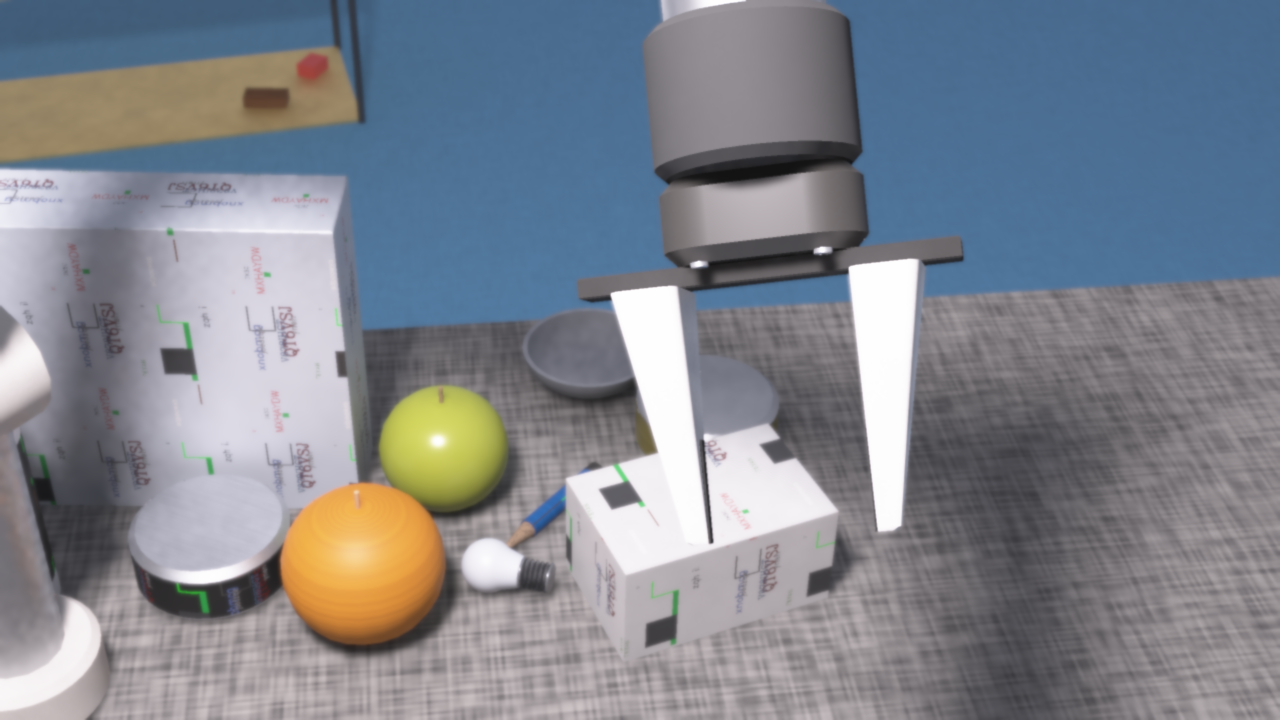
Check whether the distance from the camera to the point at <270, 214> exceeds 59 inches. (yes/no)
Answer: no
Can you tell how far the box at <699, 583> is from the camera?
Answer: ~33.7 inches
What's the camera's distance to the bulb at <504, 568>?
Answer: ~35.0 inches
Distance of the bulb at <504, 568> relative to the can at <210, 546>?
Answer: ~6.1 inches
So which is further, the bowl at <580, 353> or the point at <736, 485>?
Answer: the bowl at <580, 353>
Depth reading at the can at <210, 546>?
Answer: ~34.6 inches
